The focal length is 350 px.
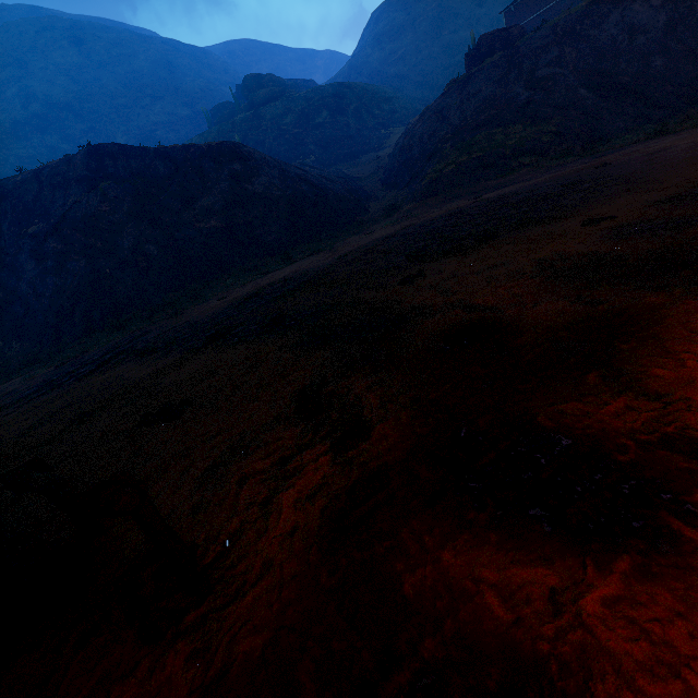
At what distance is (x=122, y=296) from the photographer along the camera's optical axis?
21000 mm

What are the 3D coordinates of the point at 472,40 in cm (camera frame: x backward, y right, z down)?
(-3353, 1189, -2960)

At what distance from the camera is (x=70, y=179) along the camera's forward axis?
27.7m

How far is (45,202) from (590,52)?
4038 centimetres

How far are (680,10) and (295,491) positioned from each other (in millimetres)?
33879

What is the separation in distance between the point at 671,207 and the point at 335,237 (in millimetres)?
20468

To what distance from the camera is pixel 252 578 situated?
2318mm

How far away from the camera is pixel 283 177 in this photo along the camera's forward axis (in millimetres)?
27547

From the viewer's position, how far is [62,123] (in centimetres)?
7019

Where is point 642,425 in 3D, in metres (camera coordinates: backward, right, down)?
(-2.31, 1.95, 0.51)

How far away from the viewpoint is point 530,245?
6.59 meters

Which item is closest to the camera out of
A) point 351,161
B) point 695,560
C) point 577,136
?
point 695,560

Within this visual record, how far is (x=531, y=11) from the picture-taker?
120ft

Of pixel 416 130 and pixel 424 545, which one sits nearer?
pixel 424 545

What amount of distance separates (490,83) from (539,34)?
163 inches

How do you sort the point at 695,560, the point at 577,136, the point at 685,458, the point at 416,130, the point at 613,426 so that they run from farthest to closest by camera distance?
the point at 416,130 → the point at 577,136 → the point at 613,426 → the point at 685,458 → the point at 695,560

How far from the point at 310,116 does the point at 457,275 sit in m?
59.4

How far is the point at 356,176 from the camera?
133 feet

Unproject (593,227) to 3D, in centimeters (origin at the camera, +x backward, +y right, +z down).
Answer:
(-629, 441, -219)

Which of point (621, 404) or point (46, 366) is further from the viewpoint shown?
point (46, 366)

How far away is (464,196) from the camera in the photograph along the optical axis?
1905 centimetres

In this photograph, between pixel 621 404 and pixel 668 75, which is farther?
pixel 668 75

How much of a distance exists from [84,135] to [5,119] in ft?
44.6
